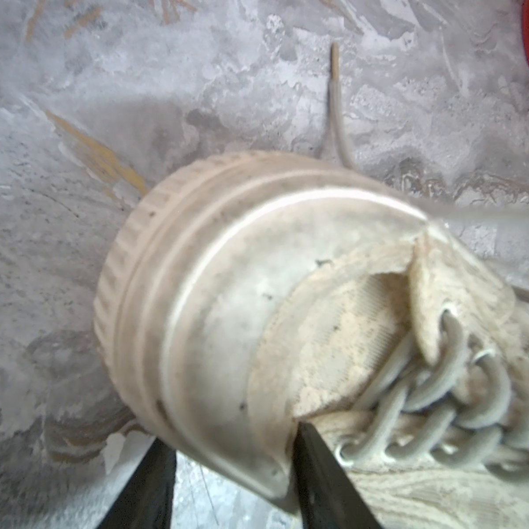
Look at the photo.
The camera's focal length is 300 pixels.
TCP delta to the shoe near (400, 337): 0.055 meters right, then 0.025 meters up, then 0.017 meters forward
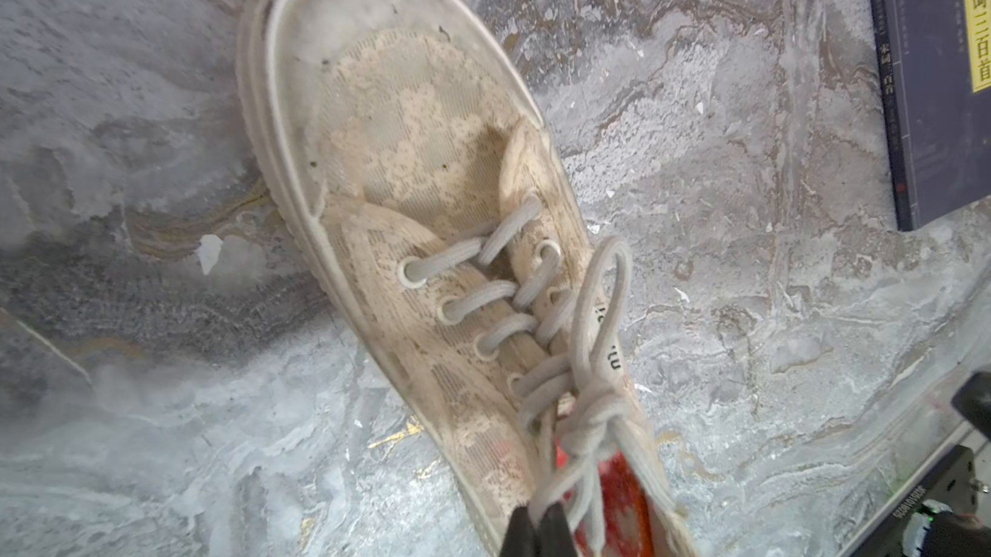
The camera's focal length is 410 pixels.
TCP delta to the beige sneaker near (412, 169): 0.040 meters left, then 0.061 meters up, then 0.072 meters forward
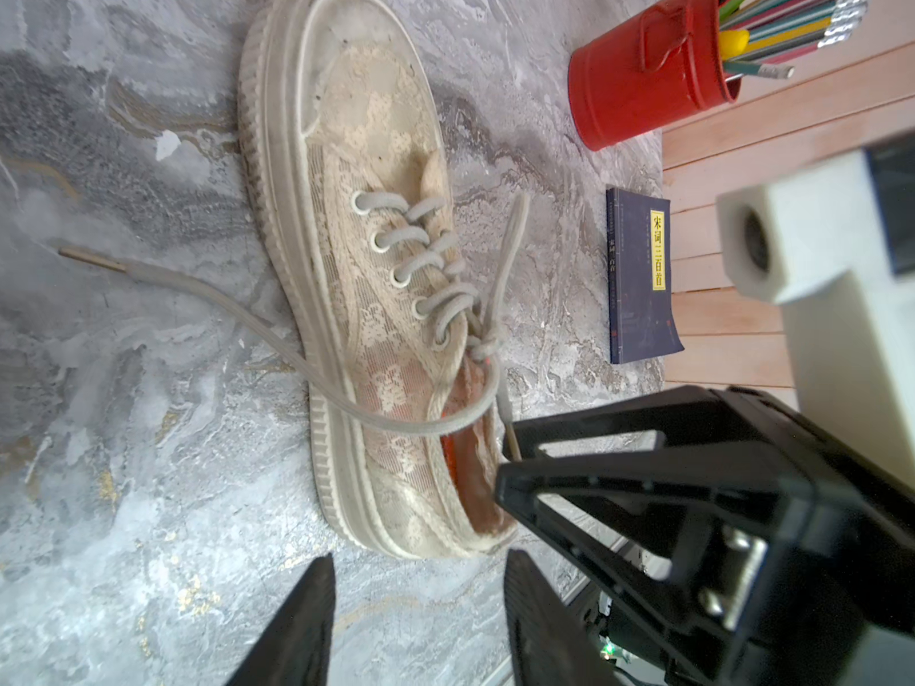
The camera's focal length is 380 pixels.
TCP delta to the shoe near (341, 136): 0.033 meters left, then 0.090 meters up, then 0.117 meters forward
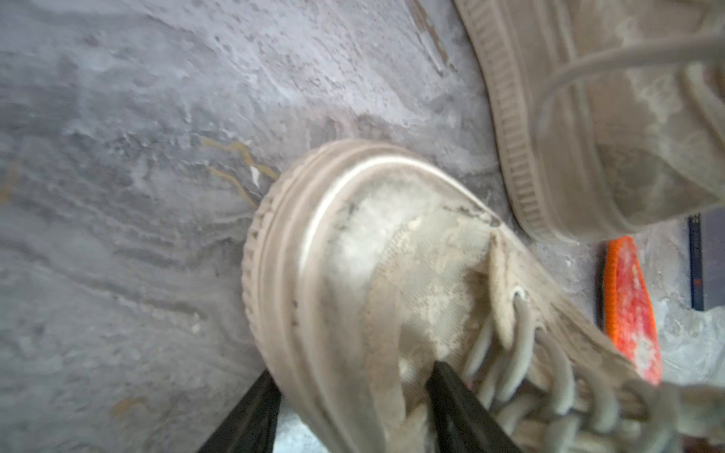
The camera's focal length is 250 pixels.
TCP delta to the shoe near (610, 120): 0.110 meters right, then 0.079 meters up, then 0.055 meters forward
